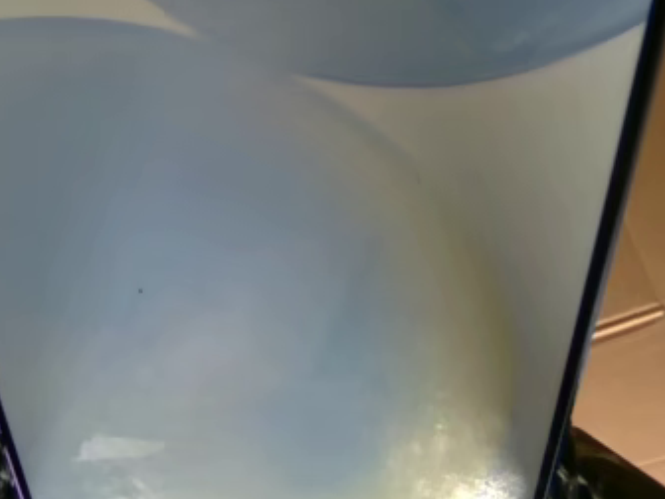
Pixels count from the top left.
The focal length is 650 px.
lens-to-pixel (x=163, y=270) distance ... 3 inches
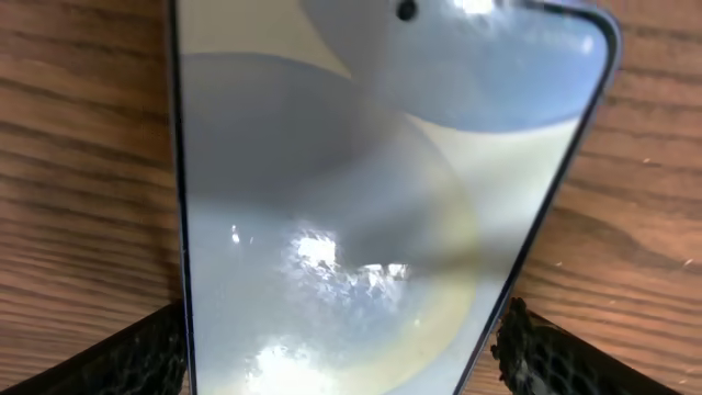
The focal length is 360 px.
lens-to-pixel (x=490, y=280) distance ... 3 inches
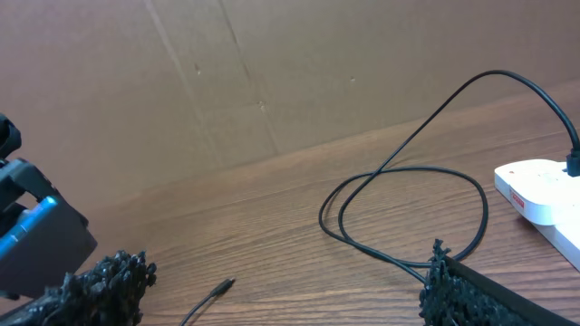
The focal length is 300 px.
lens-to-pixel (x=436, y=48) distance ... 21 inches
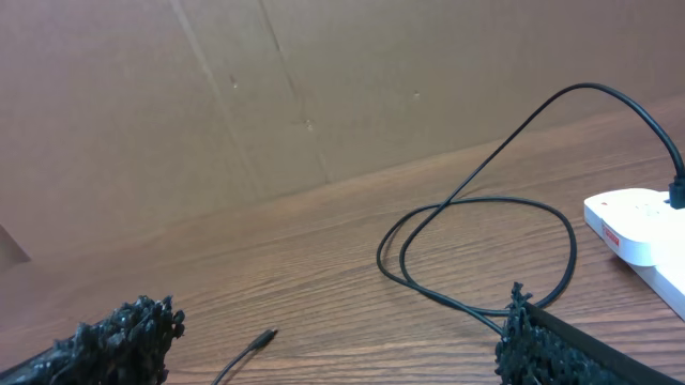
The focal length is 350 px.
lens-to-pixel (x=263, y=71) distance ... 23 inches
